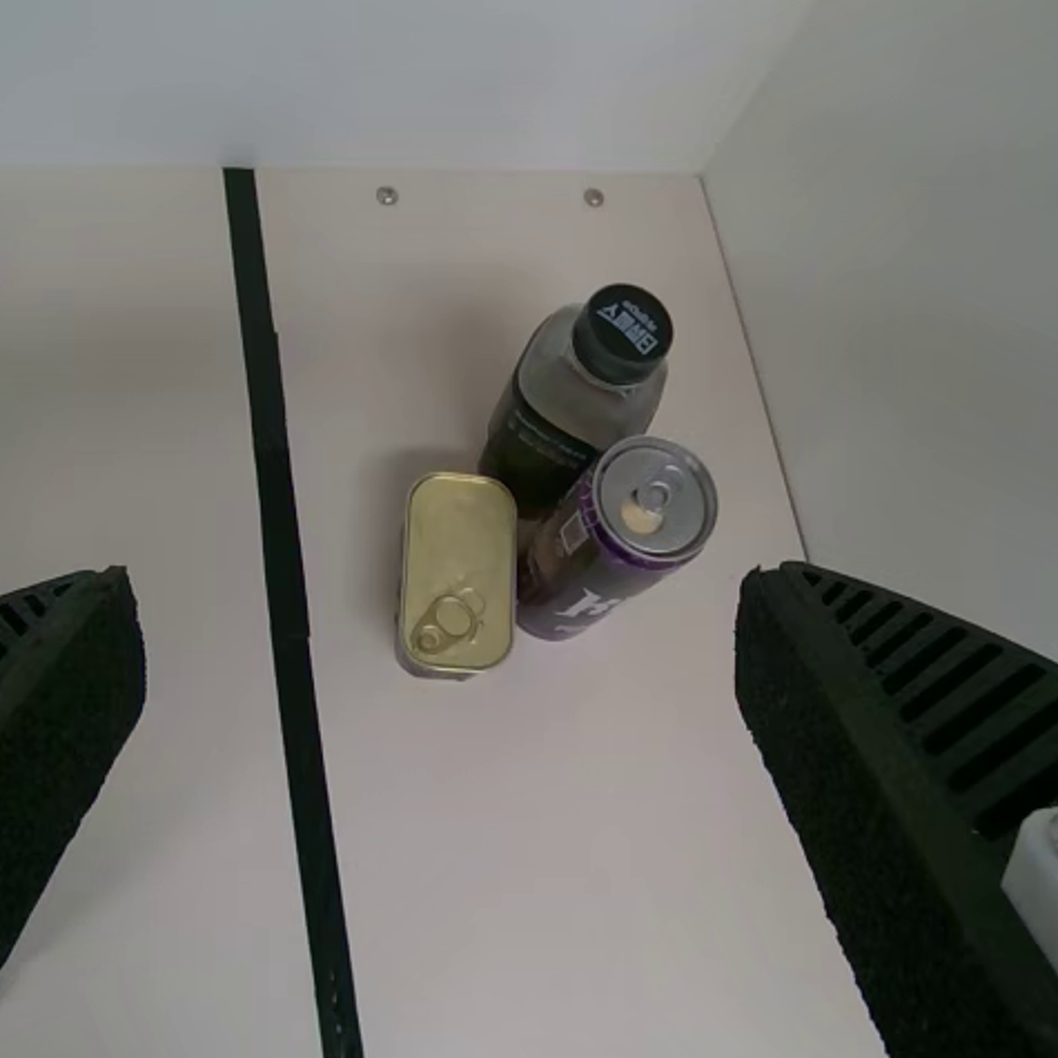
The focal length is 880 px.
Give your best guess for how wide the can near (638, 517) is. (in millimeters) Number only. -> 52
In three-dimensional space, how far apart are the bottle near (586, 379) and the black cap near (622, 335), in millimeters? Number only. -> 26
Can I get the width of the black cap, in millimeters? Number only. -> 38
